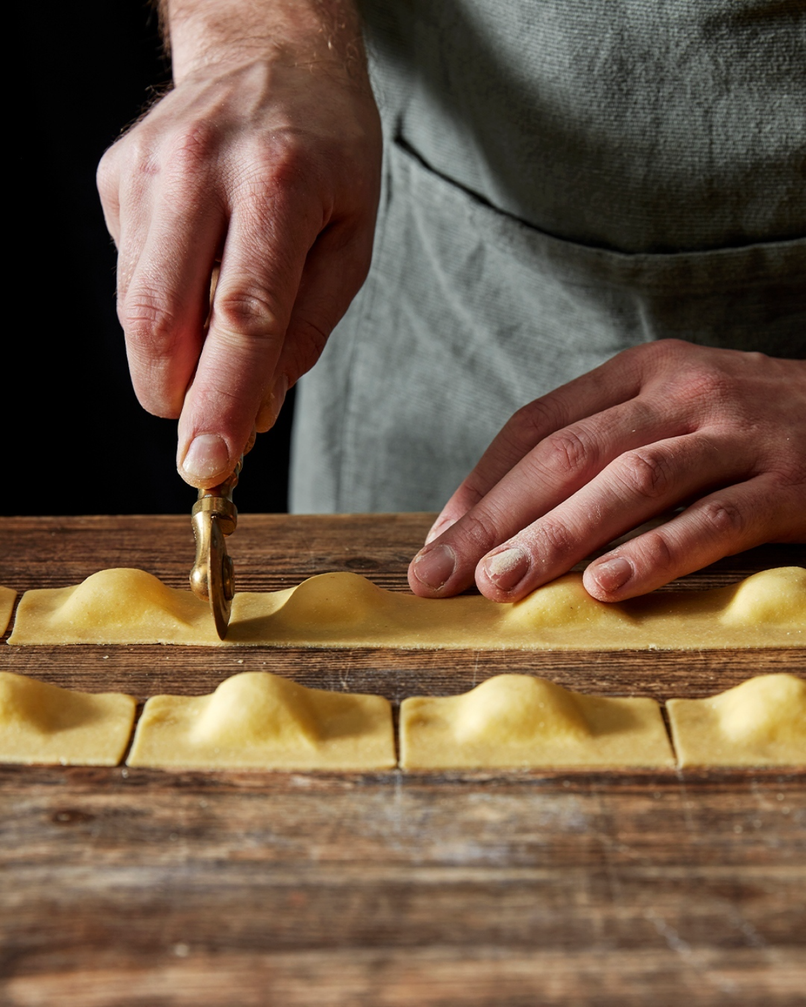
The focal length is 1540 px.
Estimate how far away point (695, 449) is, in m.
0.514
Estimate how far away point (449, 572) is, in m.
0.497
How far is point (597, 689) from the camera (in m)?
0.452
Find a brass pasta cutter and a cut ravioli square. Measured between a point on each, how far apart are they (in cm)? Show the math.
Brass pasta cutter: pixel (215, 550), depth ≈ 45.2 cm
Cut ravioli square: pixel (265, 728), depth ≈ 42.7 cm
Offset across the image ≈ 5.1 cm
Depth offset = 45.2 − 42.7 = 2.5 cm
Total distance = √(offset across the image² + depth offset²) = √(5.1² + 2.5²) = 5.7 cm
